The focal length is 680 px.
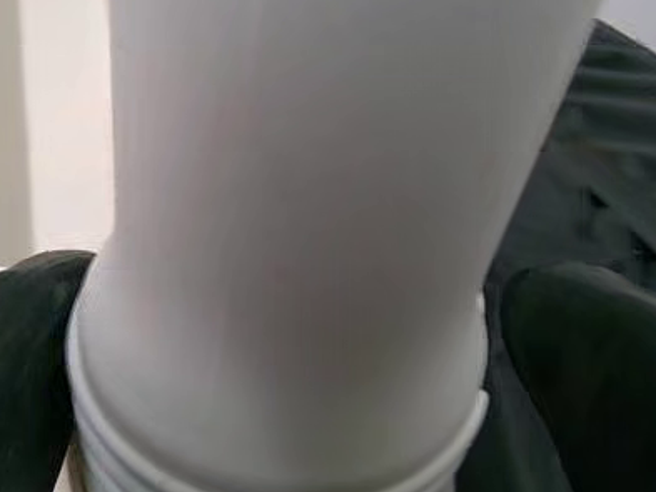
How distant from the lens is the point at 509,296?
0.315ft

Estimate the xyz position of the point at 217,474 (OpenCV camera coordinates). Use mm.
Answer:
(-10, 22, 64)

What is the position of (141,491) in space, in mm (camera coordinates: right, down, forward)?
(-18, 24, 66)

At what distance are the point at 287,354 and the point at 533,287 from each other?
45mm

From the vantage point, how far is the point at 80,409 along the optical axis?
0.225ft

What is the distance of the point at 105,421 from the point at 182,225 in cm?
2.4

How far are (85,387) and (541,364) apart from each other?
5.4 centimetres

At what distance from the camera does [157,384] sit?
0.063 metres

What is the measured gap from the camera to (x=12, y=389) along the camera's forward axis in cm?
6.1

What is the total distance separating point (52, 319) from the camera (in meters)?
0.069

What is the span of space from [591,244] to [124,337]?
170mm

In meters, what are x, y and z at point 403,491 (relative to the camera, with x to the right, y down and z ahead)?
(0.007, 0.024, 0.068)

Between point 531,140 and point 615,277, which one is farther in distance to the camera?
point 615,277

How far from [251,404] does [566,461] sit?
0.039 metres

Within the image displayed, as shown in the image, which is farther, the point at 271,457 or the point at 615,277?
the point at 615,277

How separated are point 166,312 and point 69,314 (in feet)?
0.056

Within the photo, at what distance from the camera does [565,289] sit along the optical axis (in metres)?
0.088

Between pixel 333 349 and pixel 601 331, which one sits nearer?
pixel 333 349

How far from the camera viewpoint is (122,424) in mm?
65

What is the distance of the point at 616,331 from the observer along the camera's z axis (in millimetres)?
78

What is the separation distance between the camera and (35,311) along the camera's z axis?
6.8 centimetres
